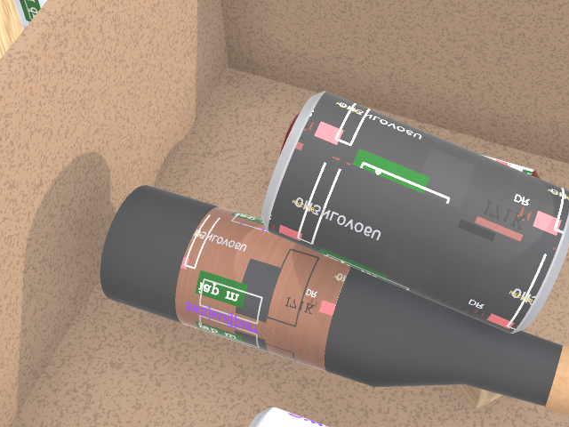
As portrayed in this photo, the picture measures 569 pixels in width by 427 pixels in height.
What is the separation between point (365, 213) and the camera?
39.9cm

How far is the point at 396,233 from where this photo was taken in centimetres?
39.9

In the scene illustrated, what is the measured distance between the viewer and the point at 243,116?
1.976 ft

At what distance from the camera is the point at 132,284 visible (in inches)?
18.55

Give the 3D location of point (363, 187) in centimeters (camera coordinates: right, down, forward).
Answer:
(3.2, -1.1, 39.8)

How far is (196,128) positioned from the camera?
1.960ft

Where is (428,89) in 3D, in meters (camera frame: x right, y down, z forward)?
(0.083, -0.072, 0.571)

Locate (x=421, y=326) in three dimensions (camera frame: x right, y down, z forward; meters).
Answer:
(0.061, 0.050, 0.435)

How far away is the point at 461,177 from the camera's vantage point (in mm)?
400

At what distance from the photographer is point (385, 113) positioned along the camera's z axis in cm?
60.0

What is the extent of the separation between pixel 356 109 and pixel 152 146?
0.17m

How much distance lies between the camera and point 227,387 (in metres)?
0.50

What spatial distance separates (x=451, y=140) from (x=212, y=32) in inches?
6.07

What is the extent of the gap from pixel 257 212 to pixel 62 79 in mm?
159

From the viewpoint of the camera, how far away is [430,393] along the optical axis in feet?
1.61

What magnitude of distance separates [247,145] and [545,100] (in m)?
0.17

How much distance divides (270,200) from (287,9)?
0.628ft
